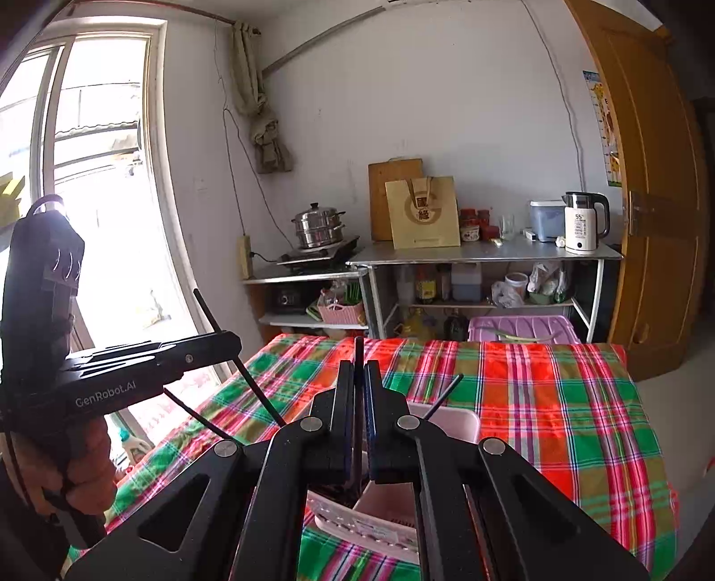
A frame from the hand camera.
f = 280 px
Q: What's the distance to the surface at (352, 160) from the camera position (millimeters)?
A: I'd estimate 1448 mm.
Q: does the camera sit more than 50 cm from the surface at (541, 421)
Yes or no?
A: No
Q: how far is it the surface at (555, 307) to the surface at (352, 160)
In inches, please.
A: Best guess: 54.7 in.
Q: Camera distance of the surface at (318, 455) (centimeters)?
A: The camera is 7.1 cm from the surface at (318, 455).
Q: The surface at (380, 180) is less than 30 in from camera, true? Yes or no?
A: No
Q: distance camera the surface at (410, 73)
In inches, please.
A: Close to 43.4 in.
